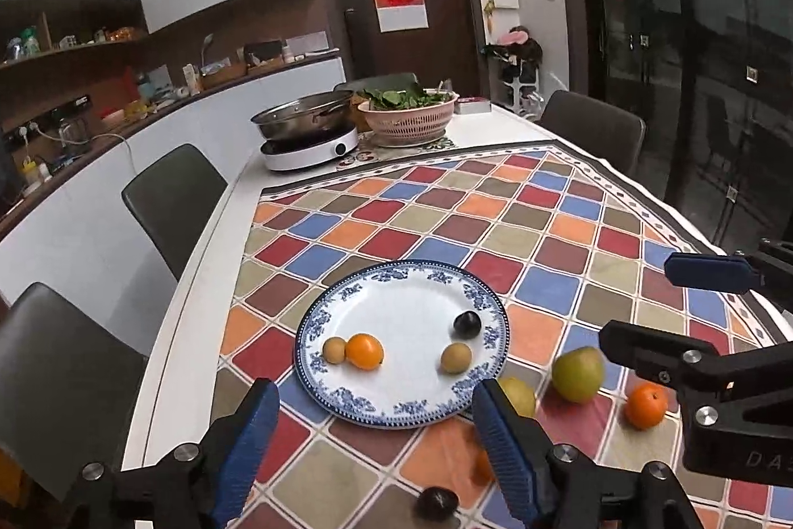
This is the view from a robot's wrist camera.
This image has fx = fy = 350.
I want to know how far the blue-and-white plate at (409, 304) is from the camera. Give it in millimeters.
389 millimeters.
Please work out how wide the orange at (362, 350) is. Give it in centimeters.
3.7 centimeters.
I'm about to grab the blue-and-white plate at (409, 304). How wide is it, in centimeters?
21.5 centimeters.
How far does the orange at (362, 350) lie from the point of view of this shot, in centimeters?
32.1 centimeters.
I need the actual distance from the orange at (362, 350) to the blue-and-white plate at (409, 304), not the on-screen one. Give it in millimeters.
94 millimeters.
